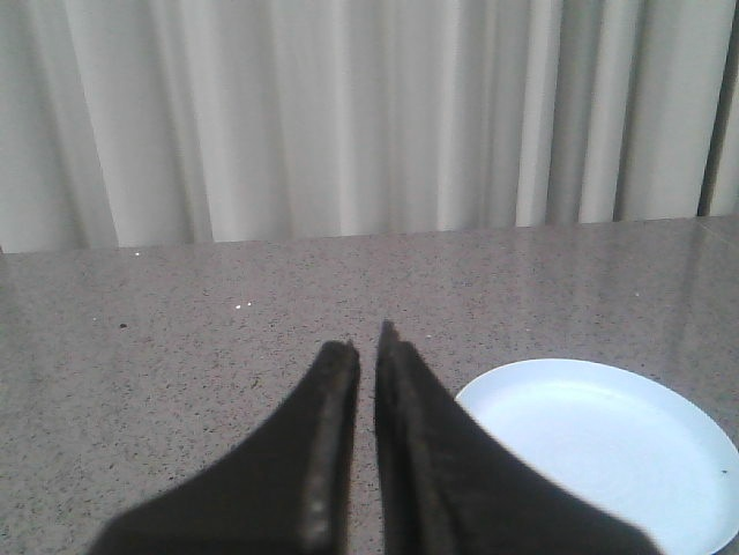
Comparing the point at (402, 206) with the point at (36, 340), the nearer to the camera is the point at (36, 340).
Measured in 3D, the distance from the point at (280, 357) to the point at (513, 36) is 46.8 cm.
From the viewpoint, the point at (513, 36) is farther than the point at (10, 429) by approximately 24.1 cm.
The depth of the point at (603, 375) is 44.5 cm.
